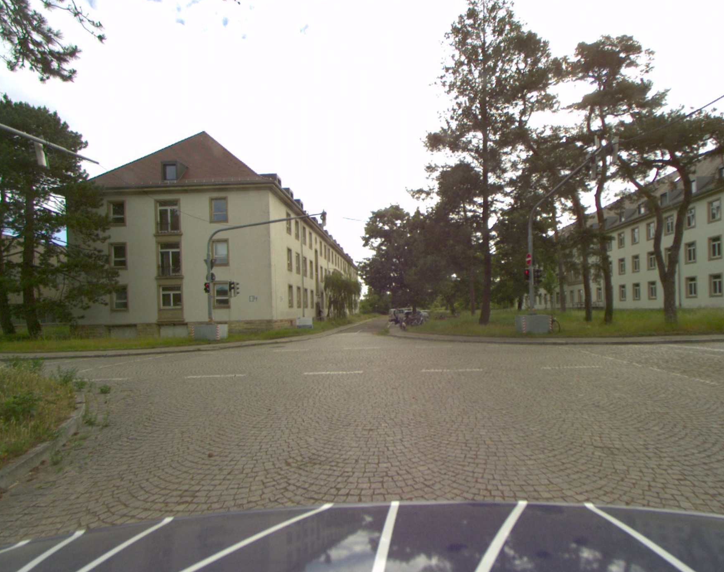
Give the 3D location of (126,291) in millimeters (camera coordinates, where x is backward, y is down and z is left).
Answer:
(-32680, 550, 19010)

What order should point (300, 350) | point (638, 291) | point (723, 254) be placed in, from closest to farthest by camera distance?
point (300, 350) → point (723, 254) → point (638, 291)

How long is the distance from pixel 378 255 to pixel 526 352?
2566cm

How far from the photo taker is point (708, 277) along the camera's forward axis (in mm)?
33570

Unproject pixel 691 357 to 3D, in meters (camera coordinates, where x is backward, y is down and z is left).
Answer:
(-10.27, 2.11, -9.83)

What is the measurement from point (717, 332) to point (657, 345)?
4.51 metres

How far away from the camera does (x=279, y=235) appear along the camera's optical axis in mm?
33531

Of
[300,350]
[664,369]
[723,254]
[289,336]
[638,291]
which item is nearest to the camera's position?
[664,369]

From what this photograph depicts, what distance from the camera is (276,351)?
16.5m

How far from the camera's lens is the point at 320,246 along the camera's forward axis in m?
50.8

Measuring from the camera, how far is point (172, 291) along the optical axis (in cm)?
3247

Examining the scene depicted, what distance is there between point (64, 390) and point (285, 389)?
14.4 feet

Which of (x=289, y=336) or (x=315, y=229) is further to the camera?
(x=315, y=229)

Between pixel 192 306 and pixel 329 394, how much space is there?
1089 inches

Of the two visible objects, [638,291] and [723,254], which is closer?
[723,254]

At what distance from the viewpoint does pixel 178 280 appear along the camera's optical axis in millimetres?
32272

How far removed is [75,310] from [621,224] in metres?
59.8

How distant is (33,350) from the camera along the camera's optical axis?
63.7ft

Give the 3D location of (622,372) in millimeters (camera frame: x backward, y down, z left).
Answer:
(-8546, 2099, -6368)

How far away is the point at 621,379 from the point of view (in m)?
7.80

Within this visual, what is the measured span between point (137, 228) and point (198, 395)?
2953cm

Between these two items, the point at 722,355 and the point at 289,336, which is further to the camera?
the point at 289,336

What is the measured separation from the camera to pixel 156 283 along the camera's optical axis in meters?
32.5
